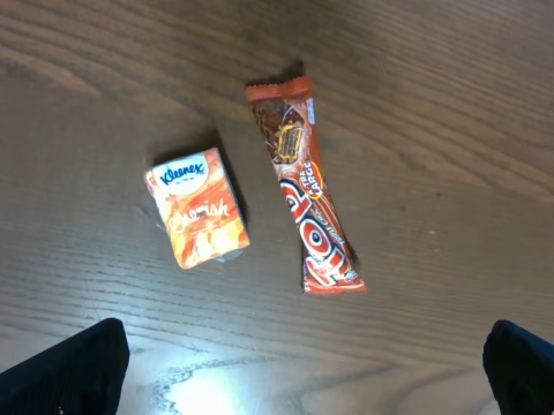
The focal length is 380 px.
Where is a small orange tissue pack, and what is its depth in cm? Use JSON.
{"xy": [188, 183], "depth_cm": 25.6}
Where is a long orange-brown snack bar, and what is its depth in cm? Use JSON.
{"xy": [281, 102], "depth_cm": 27.8}
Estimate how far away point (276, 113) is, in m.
0.278
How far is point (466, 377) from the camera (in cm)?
37.0
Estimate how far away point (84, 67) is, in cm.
26.3
